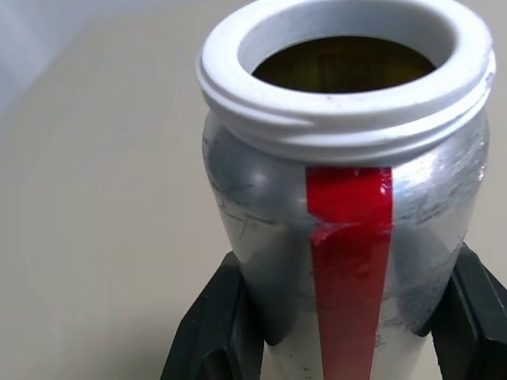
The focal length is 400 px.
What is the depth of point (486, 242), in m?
0.24
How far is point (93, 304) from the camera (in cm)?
24.7
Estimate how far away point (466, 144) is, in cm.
6.3
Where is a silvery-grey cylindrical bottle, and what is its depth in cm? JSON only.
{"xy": [360, 243], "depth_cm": 6.4}
